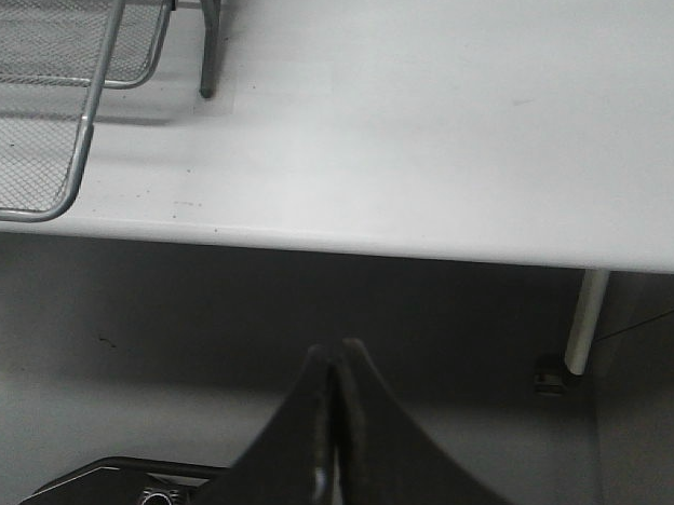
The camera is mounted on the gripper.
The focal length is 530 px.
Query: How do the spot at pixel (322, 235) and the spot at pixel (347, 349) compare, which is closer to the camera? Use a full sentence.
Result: Of the spot at pixel (322, 235) and the spot at pixel (347, 349), the one in front from the camera's view is the spot at pixel (347, 349).
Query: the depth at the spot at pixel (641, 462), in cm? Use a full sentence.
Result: In camera coordinates, the spot at pixel (641, 462) has a depth of 78.0cm.
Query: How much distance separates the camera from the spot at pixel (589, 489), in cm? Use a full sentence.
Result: The distance from the camera to the spot at pixel (589, 489) is 98.5cm.
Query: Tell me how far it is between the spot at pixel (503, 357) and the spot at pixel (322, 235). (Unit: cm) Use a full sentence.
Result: Between the spot at pixel (503, 357) and the spot at pixel (322, 235), the distance is 81.1cm.
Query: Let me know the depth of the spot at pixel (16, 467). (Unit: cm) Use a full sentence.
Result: The depth of the spot at pixel (16, 467) is 103.9cm.
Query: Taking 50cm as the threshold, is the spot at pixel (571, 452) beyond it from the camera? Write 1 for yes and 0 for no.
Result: 1
